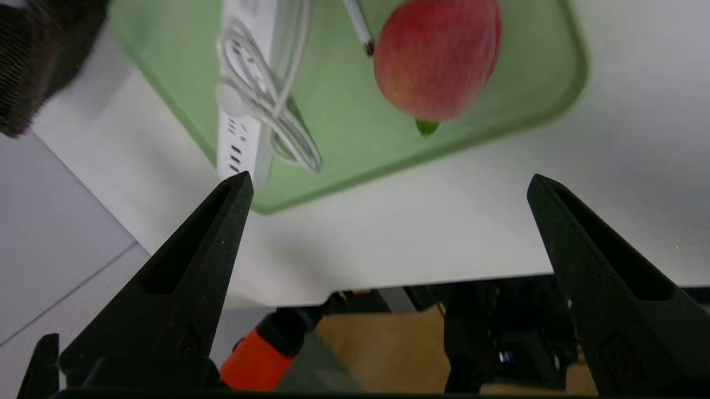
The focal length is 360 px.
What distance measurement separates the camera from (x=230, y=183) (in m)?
0.11

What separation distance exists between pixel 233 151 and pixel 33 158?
537mm

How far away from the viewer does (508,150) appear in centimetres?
26.8

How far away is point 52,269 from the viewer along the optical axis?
0.63 m

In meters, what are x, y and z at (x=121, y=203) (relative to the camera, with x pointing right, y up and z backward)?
(-0.432, -0.002, -0.653)

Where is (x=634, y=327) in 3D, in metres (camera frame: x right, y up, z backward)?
(0.053, -0.024, -0.069)

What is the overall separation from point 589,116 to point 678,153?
55mm

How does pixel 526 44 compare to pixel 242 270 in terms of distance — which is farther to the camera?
pixel 242 270

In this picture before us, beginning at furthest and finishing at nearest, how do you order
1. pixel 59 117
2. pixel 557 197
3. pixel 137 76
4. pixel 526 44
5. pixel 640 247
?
pixel 59 117
pixel 137 76
pixel 640 247
pixel 526 44
pixel 557 197

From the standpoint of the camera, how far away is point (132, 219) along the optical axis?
0.67 meters

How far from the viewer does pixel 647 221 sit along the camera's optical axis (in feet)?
0.82

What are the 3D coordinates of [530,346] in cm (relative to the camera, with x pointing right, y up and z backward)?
(23.2, -19.5, -48.2)

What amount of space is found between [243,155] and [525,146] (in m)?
0.26

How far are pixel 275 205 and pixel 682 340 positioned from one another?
40.5cm

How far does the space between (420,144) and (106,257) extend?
687mm

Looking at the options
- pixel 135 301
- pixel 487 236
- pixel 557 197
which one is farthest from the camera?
pixel 487 236

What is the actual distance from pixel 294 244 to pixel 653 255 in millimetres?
365

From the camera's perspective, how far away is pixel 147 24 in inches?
14.13

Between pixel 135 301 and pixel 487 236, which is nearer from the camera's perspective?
pixel 135 301

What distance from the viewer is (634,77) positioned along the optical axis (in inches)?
8.20

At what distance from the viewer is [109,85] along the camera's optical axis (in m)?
0.45

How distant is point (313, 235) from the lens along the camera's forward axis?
44.1 centimetres
